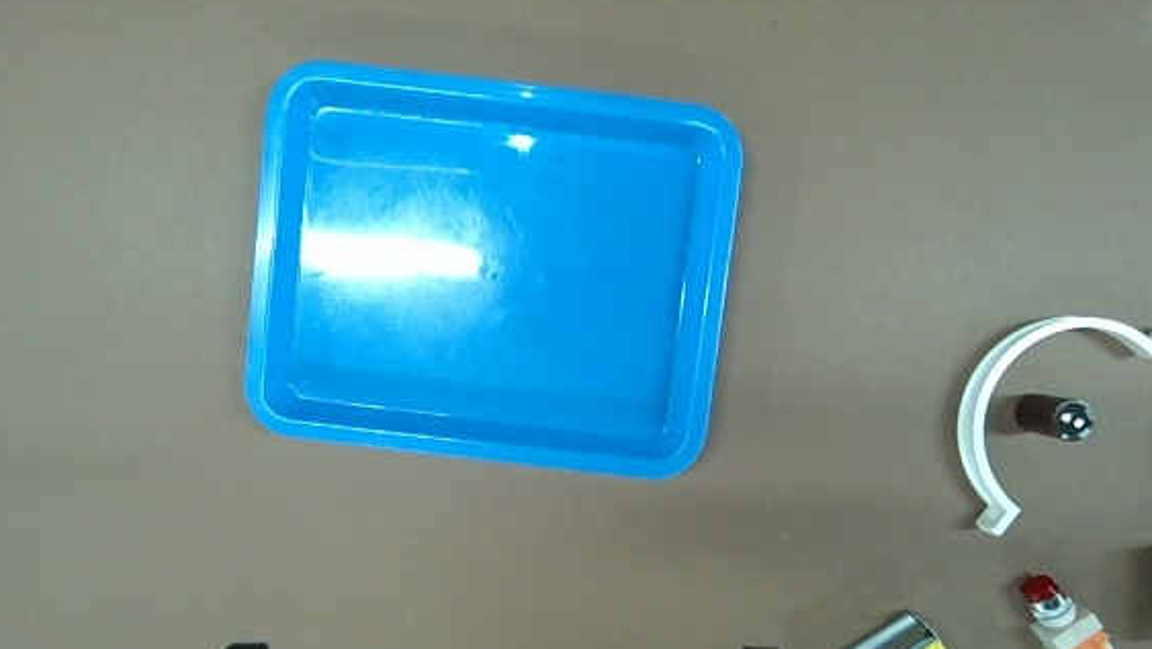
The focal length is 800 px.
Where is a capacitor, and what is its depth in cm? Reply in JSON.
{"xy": [1048, 416], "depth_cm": 55.8}
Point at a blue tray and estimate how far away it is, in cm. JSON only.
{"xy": [494, 455], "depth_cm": 57.2}
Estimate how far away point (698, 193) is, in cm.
57.9
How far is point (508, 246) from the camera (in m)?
0.58
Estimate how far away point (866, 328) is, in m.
0.59
